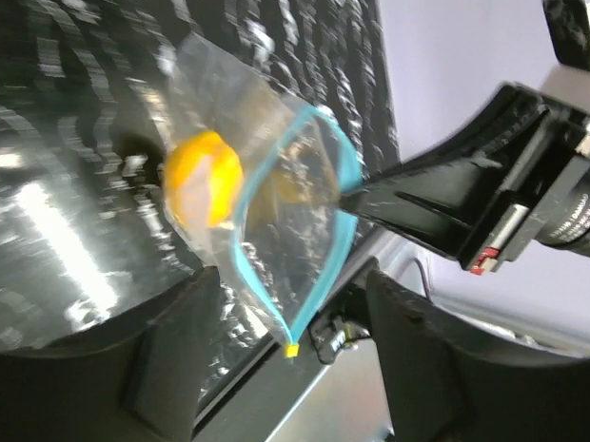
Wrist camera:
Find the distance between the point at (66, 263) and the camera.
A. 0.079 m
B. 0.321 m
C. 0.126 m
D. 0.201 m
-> B
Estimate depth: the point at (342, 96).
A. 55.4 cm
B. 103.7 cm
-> A
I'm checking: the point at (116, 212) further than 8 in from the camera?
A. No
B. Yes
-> B
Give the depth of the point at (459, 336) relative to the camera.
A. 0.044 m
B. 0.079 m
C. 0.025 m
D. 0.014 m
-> B
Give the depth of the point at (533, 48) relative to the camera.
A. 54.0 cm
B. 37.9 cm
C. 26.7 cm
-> A
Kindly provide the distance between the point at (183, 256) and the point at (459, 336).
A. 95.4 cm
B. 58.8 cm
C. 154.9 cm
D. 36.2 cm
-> D
